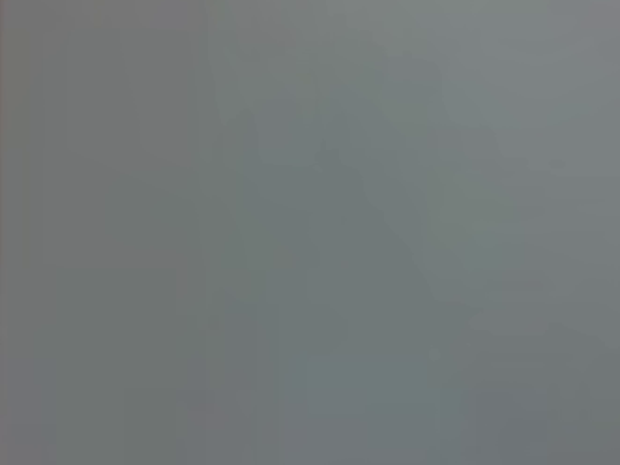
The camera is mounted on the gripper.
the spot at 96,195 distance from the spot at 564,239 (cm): 24
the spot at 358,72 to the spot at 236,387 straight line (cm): 15
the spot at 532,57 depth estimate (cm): 44
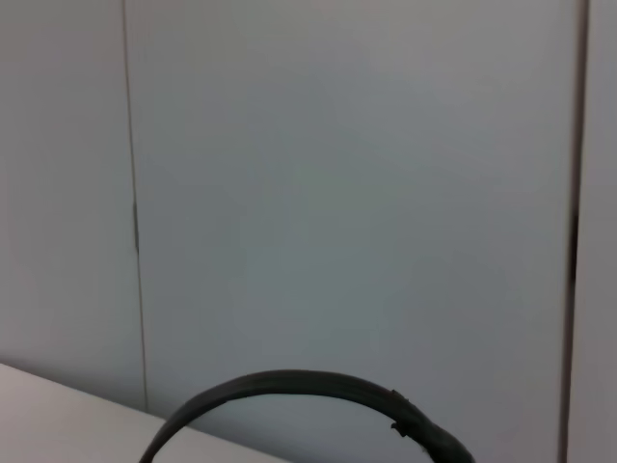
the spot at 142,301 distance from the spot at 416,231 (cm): 30
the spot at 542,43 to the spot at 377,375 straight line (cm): 25
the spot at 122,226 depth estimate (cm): 57
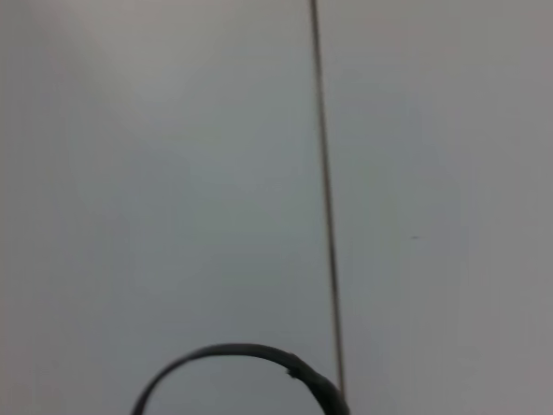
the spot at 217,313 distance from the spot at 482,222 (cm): 27
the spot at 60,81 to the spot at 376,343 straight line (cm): 44
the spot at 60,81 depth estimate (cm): 64
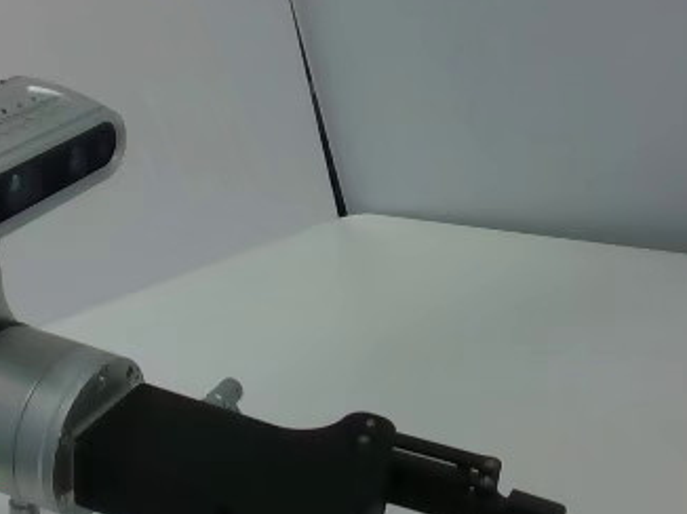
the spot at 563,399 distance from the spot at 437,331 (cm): 14
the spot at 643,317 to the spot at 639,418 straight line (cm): 13
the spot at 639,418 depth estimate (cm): 54
